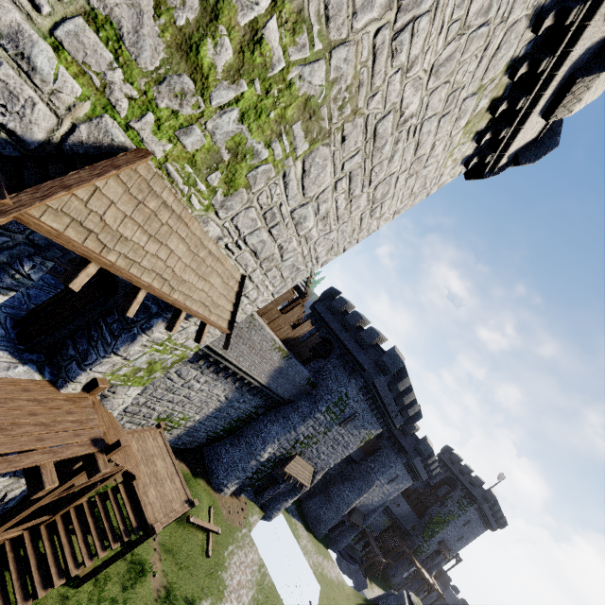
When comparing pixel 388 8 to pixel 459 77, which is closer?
pixel 388 8

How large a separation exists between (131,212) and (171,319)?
8.35 ft

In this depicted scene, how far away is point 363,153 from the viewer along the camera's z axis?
6.70 metres

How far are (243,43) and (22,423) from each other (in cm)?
748

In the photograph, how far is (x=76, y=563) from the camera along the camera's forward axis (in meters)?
9.23

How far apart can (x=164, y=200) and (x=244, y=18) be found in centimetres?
253

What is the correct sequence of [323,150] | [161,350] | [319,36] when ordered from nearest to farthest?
[319,36] < [323,150] < [161,350]

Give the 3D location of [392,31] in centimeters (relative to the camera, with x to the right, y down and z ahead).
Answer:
(139, -418, 467)

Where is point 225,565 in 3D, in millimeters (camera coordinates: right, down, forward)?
(-4732, 16169, 18578)

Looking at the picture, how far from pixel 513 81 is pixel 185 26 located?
8.59 m

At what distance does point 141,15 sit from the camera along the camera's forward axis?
297 cm

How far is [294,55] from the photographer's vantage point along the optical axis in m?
4.12

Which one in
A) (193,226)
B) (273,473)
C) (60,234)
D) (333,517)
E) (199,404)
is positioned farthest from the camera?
(333,517)

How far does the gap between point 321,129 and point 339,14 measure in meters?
1.59

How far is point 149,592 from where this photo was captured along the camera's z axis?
517 inches

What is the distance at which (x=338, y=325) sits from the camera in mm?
27656

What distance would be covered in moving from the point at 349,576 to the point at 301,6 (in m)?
105

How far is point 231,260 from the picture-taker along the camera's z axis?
7.11m

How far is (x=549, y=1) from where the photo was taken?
6137 millimetres

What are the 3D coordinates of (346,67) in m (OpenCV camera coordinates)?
(0.69, -3.66, 4.72)

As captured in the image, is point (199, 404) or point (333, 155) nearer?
point (333, 155)

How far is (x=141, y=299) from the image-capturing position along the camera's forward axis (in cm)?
501

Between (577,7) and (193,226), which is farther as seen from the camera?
(577,7)
